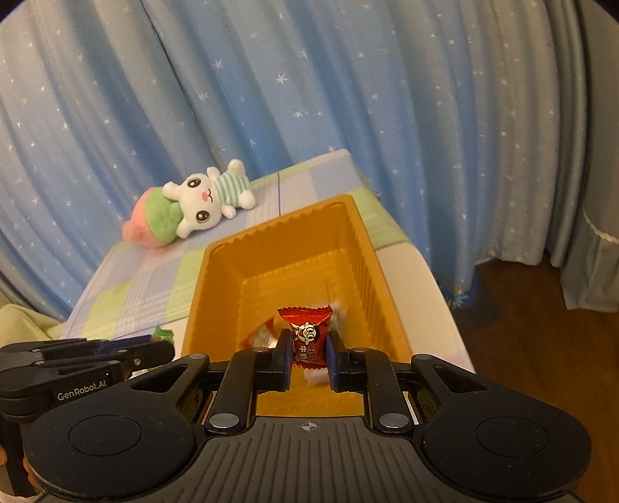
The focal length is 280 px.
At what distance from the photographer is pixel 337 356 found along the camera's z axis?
0.10 meters

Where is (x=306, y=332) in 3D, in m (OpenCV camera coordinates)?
(-0.001, 0.032, 0.139)

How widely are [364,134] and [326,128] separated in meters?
0.15

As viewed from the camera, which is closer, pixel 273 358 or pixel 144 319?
pixel 273 358

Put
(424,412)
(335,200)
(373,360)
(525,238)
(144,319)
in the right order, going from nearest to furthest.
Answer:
(424,412)
(373,360)
(335,200)
(144,319)
(525,238)

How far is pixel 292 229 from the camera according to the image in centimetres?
38.3

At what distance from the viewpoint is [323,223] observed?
1.245 ft

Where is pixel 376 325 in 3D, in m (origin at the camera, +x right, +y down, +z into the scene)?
(0.062, 0.053, 0.259)

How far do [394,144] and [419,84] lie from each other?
20.7 cm

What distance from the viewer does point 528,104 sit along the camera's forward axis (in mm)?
634

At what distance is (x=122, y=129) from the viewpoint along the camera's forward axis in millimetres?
645

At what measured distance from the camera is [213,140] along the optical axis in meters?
0.69

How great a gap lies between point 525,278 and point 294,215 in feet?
3.88

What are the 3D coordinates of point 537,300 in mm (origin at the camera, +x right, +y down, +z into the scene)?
(958, 139, 929)

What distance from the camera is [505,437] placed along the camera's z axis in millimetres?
43

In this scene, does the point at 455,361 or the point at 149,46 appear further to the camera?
the point at 149,46

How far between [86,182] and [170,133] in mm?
379

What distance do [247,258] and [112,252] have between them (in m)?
0.66

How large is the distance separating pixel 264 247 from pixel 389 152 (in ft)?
1.94

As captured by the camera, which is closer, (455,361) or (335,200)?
(455,361)

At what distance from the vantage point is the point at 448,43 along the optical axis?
524 mm

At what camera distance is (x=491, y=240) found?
1.09 meters

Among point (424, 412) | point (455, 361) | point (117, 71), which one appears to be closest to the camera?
point (424, 412)
